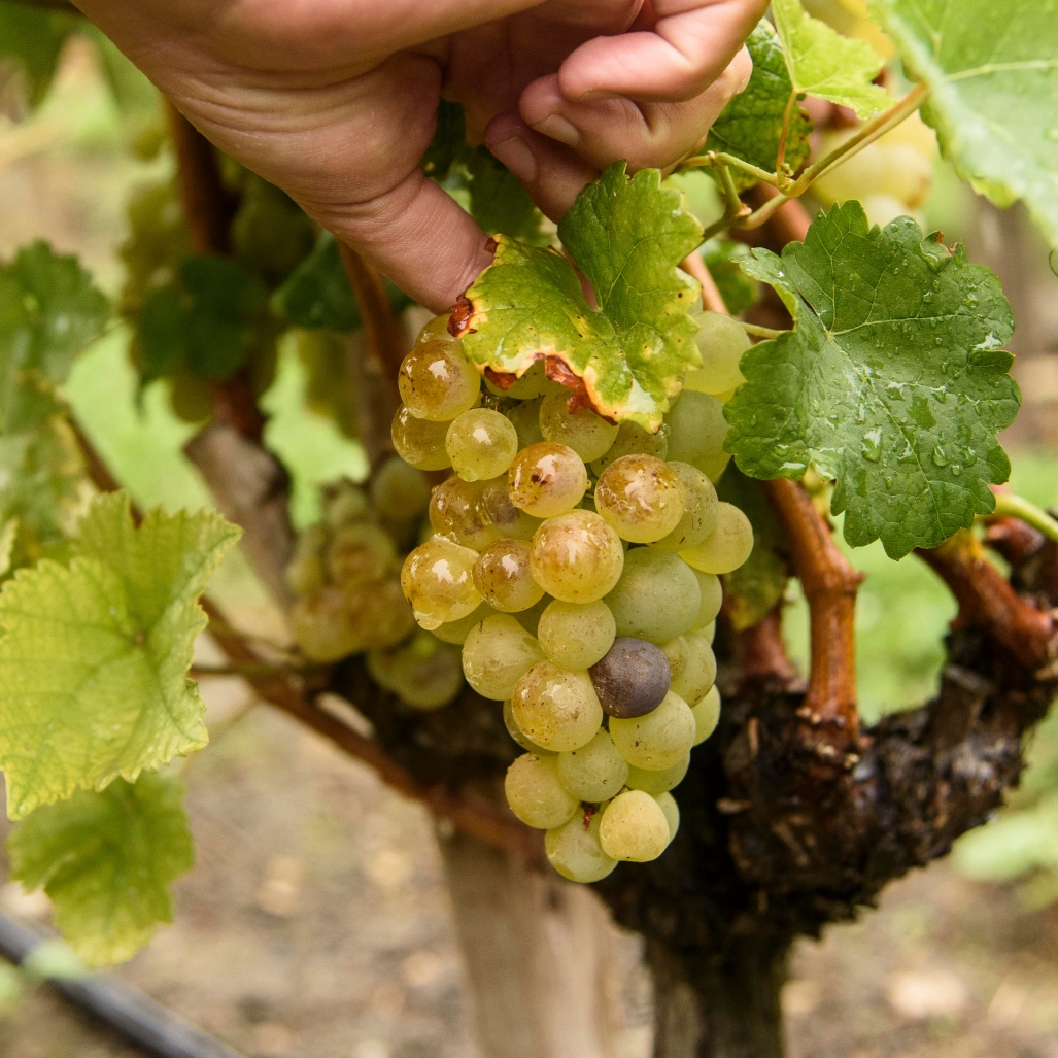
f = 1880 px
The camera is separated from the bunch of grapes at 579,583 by 0.401 m.
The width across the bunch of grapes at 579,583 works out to 0.076 m.
